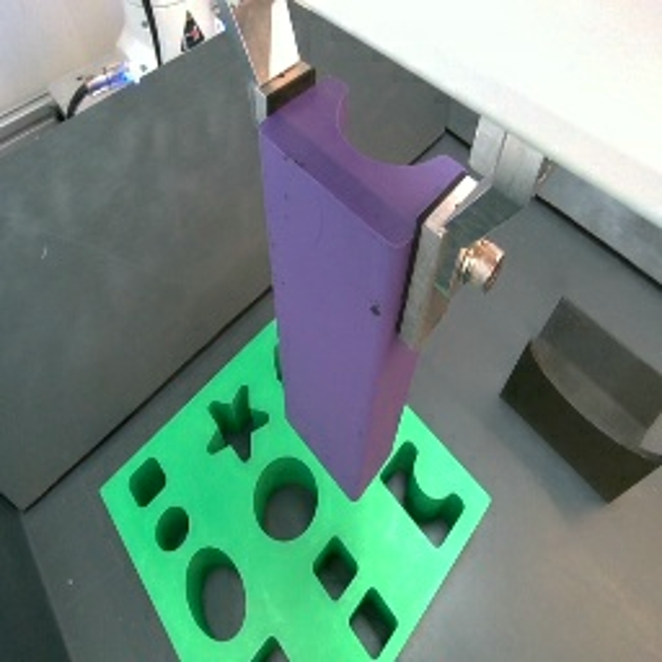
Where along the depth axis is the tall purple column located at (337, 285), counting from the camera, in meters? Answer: That's 0.141 meters.
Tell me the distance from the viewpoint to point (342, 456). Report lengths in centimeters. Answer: 21.1 centimeters.
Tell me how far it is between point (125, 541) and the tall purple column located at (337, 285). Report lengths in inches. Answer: It's about 10.7 inches.
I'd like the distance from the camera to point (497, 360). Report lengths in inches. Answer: That's 17.3 inches.
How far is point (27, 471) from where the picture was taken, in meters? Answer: Estimated at 0.365 meters.
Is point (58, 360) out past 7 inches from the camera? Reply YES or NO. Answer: YES
